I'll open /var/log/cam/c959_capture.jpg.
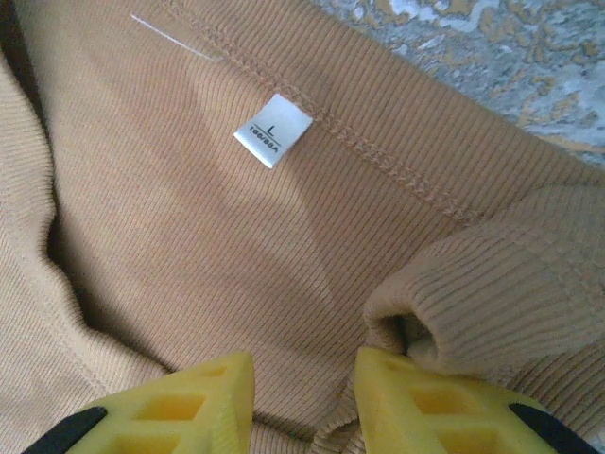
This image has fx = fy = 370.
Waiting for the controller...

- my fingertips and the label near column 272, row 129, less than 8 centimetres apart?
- Yes.
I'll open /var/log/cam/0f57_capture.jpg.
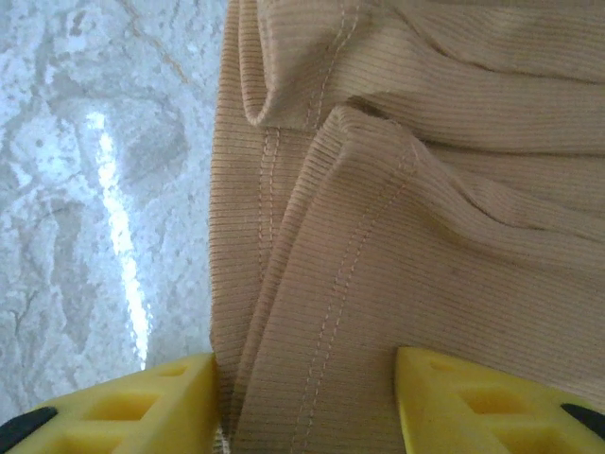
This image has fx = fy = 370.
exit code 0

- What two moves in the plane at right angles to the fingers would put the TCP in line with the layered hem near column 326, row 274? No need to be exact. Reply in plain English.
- I'd say 0 centimetres right and 3 centimetres up.
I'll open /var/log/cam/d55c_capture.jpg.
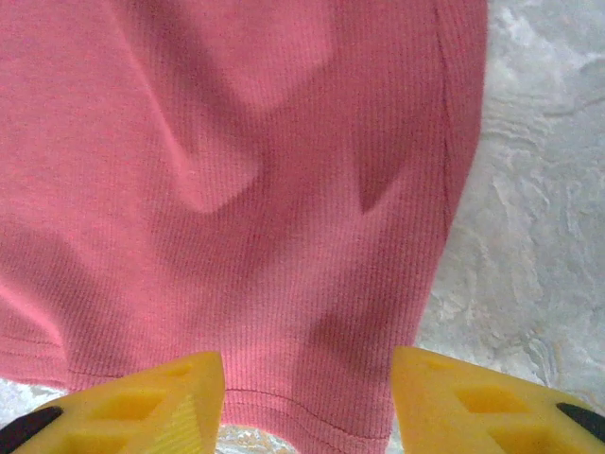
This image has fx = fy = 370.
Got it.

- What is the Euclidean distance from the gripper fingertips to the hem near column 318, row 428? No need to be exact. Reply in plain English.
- Estimated at 4 centimetres.
